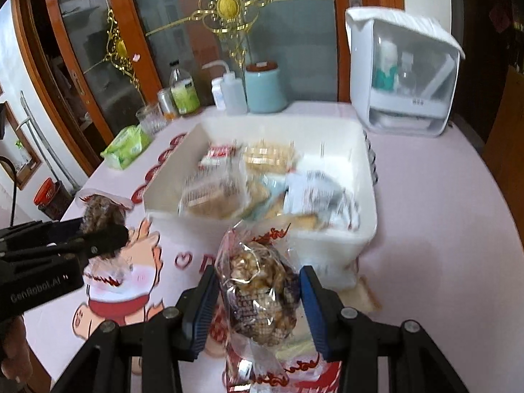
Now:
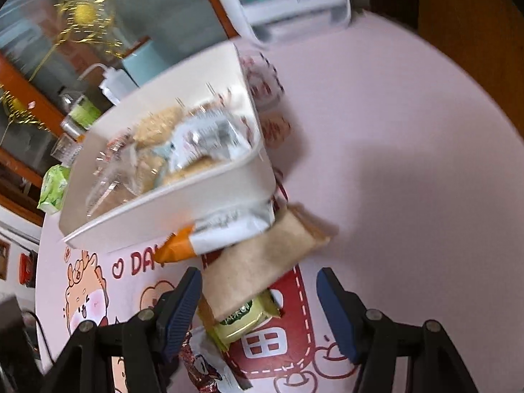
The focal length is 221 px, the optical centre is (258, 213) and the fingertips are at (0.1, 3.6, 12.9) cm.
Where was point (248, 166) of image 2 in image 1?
[359, 246]
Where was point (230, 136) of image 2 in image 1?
[338, 206]
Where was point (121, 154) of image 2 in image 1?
[232, 166]
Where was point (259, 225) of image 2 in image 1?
[342, 283]
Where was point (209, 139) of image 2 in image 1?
[322, 201]
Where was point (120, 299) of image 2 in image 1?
[174, 288]
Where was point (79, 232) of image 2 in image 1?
[169, 216]
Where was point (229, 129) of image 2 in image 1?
[340, 201]
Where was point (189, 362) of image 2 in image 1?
[234, 365]
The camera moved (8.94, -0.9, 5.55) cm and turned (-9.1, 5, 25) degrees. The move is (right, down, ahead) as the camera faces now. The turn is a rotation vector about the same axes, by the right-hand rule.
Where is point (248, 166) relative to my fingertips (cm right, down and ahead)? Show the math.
Same point in image 1: (359, 246)
Lens distortion: too large to triangulate
Depth ≈ 15.7 cm
Right of the camera = (x − centre x) × depth ÷ focal length = (248 − 258) × 15.7 ÷ 221 = -0.7 cm
Down from the camera = (y − centre y) × depth ÷ focal length = (166 − 213) × 15.7 ÷ 221 = -3.3 cm
Offset = (right, down, depth) − fingertips = (-0.7, -3.3, 15.7) − (0.1, 3.6, 12.9) = (-0.8, -6.9, 2.8) cm
If I closed now, would that point be between the fingertips? no
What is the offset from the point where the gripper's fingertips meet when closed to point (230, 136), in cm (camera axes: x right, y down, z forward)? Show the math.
Same point in image 1: (338, 206)
Lens distortion: too large to triangulate
Depth ≈ 22.5 cm
Right of the camera ≈ -3.0 cm
Down from the camera ≈ -8.3 cm
Offset = (right, down, depth) − fingertips = (-3.0, -8.3, 22.5) − (0.1, 3.6, 12.9) = (-3.1, -11.9, 9.6) cm
If I closed now, would that point be between the fingertips? no
